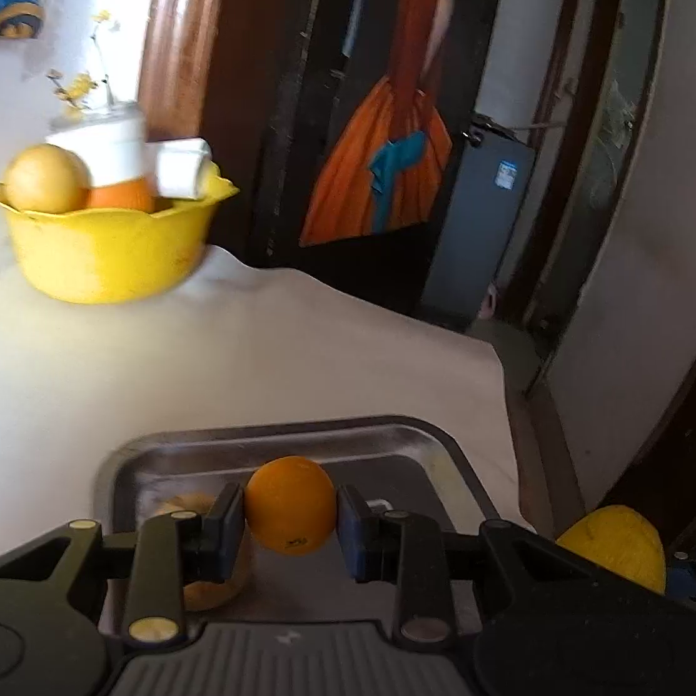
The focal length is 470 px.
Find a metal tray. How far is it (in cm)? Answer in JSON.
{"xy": [401, 461], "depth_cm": 26.7}
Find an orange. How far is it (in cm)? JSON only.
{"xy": [290, 503], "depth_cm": 13.2}
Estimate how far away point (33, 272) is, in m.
0.324
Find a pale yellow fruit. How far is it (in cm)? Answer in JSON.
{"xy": [43, 179], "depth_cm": 25.6}
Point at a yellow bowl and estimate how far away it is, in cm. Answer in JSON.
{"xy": [89, 255], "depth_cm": 30.4}
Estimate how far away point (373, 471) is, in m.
0.260
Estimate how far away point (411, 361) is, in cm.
38.3
